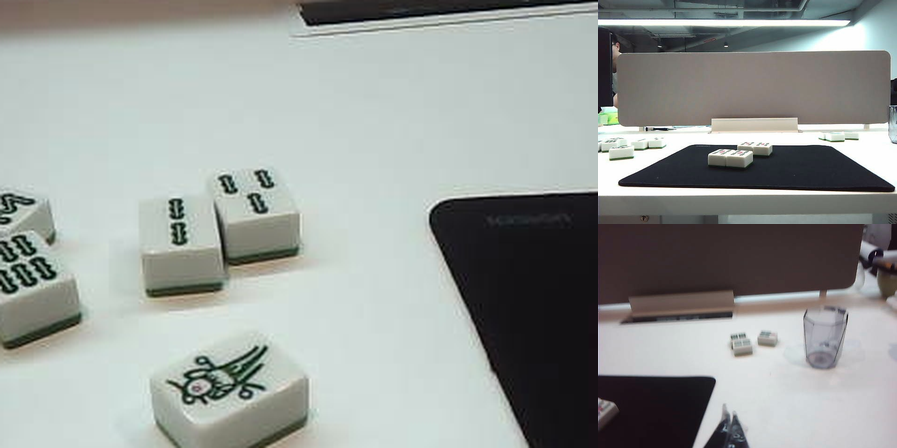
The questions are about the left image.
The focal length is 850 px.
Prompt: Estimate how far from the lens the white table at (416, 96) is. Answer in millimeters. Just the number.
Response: 515

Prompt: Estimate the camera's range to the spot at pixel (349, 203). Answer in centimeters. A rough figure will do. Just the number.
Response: 41

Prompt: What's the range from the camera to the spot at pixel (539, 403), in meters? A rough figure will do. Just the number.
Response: 0.29

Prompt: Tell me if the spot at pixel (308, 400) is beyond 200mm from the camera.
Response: Yes.

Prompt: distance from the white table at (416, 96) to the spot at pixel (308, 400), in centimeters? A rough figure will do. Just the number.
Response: 27

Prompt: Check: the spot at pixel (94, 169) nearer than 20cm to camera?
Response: No.

